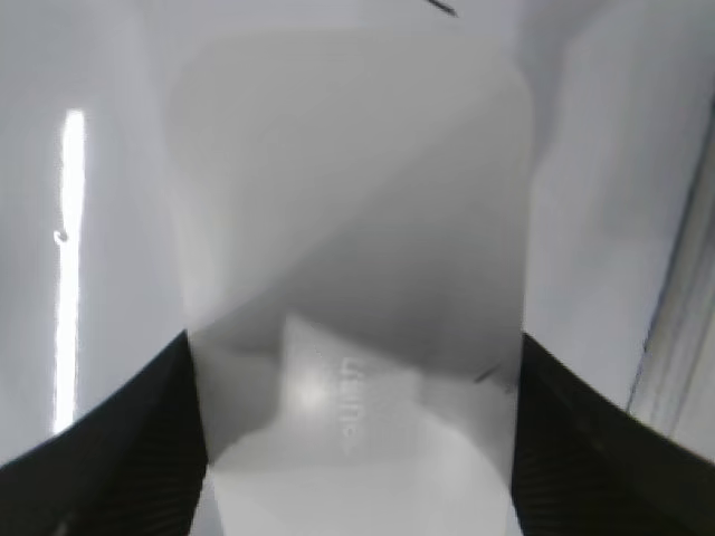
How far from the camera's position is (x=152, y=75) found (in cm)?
21.5

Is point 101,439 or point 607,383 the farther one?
point 607,383

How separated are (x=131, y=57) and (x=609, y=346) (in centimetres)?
22.0

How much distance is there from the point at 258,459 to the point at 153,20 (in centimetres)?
17.3

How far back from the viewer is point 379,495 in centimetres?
11.1

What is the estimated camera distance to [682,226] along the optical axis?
0.21 meters

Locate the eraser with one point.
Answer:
(358, 223)

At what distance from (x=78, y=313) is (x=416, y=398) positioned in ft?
0.65

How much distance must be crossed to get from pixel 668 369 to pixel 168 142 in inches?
8.63

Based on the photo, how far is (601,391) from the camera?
22.6cm

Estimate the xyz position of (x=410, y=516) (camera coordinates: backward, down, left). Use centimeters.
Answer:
(-11.2, 5.5, -1.0)

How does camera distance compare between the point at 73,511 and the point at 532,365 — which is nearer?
the point at 73,511

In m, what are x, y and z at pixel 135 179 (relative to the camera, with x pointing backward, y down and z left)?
(-0.227, -0.028, 0.092)

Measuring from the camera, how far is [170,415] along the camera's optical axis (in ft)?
0.30

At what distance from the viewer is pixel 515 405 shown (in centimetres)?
10.0

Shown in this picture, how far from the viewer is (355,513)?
0.11 metres

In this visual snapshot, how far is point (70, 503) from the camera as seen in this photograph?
6.3cm

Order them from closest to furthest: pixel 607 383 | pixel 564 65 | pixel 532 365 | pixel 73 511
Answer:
pixel 73 511 < pixel 532 365 < pixel 564 65 < pixel 607 383
